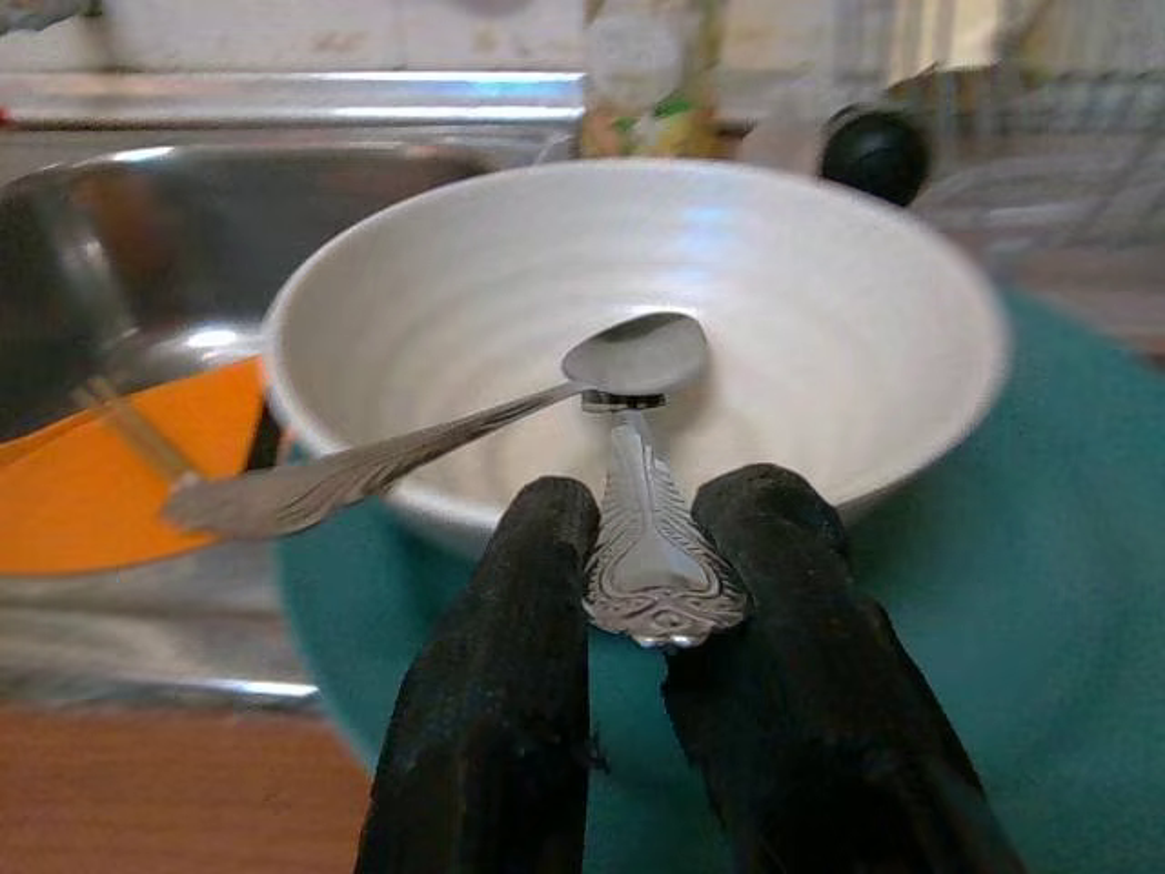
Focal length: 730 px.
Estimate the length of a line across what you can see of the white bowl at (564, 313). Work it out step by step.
Physical size ≈ 15.9 cm
Edges: (288, 280), (1005, 366)
Apparent size = √((1005 - 288)² + (366 - 280)²) = 722 px
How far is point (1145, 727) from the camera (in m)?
0.131
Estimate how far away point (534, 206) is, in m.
0.233
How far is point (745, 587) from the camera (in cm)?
7.4
